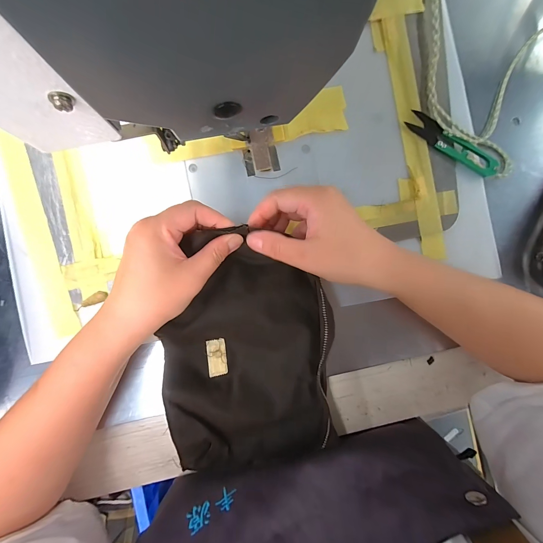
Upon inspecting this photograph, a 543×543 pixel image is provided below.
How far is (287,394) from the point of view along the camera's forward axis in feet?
0.845

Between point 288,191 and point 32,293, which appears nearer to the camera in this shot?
point 288,191

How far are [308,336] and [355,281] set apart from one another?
7.6 centimetres

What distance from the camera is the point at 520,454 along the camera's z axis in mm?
207

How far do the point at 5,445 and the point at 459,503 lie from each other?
1.046ft

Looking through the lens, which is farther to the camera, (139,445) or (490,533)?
(139,445)

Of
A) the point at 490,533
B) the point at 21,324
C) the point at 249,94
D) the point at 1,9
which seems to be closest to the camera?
the point at 1,9

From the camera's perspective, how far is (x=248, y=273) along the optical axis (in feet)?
0.770

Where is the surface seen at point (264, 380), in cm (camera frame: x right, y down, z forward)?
(-0.7, 10.8, 25.8)

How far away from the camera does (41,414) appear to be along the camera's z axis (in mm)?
183

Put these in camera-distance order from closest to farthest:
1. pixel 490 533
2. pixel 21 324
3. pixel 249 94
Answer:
pixel 249 94, pixel 490 533, pixel 21 324

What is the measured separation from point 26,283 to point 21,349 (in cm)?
6.4

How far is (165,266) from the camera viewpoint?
0.610ft

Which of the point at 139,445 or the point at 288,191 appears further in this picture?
the point at 139,445

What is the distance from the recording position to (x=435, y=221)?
27.4 centimetres

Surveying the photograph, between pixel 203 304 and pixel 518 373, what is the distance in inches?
11.41

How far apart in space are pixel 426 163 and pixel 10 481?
0.447 m

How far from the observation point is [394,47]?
0.271 m

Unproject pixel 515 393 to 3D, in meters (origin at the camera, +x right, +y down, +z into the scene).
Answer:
(0.218, 0.109, 0.233)

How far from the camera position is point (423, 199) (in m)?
0.272

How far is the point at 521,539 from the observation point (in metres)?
0.160

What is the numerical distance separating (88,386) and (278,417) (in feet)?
0.553

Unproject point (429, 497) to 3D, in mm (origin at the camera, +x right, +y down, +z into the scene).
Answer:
(109, 156, 180)
